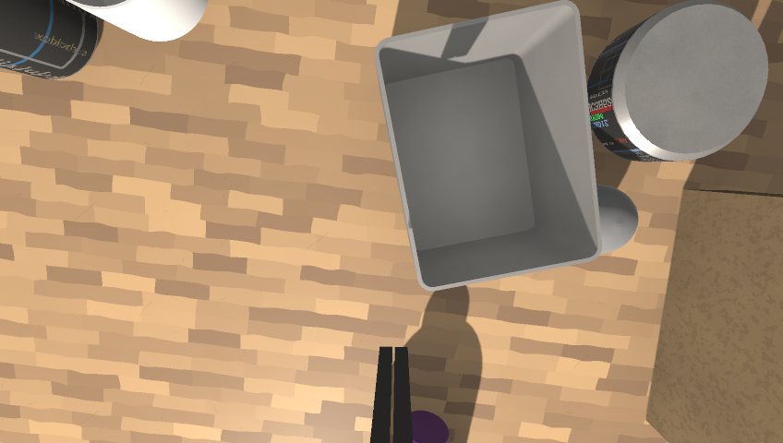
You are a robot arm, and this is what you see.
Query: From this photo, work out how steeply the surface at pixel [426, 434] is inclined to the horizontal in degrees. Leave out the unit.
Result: 90
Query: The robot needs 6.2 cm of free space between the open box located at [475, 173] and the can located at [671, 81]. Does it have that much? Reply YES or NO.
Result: NO
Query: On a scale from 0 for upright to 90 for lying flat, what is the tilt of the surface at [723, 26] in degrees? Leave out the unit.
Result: 90
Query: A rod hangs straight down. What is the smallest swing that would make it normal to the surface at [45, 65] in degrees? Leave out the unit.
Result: 90
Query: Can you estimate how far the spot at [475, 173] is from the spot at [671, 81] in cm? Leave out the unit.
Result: 11.3
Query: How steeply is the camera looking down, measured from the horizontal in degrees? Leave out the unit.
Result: 81
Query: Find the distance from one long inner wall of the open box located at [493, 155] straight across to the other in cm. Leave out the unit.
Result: 8.5
